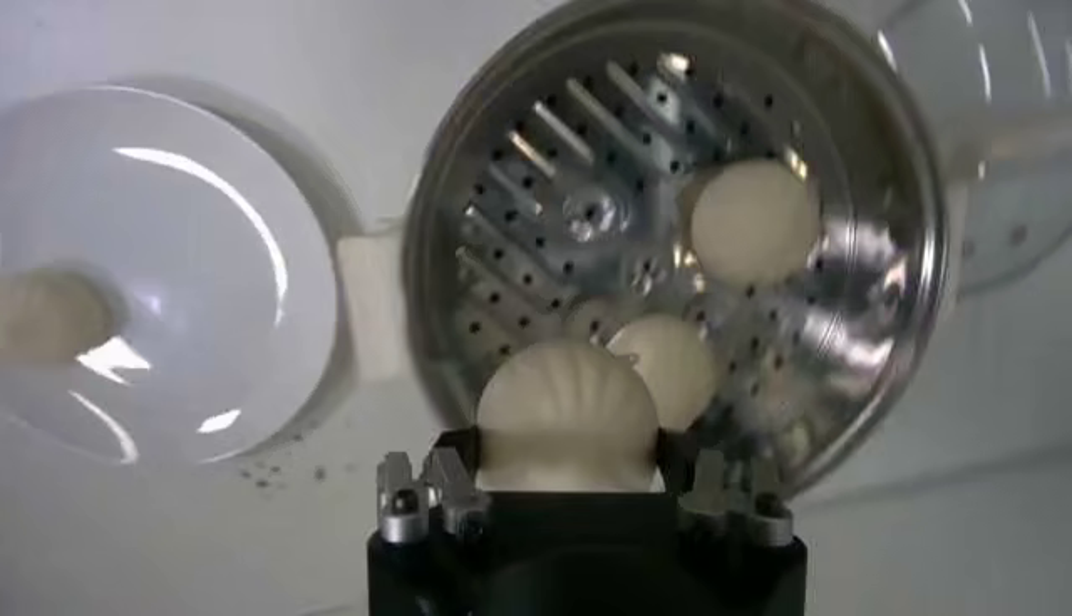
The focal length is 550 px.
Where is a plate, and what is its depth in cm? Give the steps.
Pixel: (151, 205)
Edge pixels: (168, 97), (168, 462)
Size in the image = 462 - 97 = 365 px
Real size ≈ 32.1 cm
Distance = focal length × real size / size in the image = 550 × 32.1 / 365 = 48.4 cm
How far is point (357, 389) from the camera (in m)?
0.511
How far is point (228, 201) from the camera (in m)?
0.452
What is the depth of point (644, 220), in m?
0.351
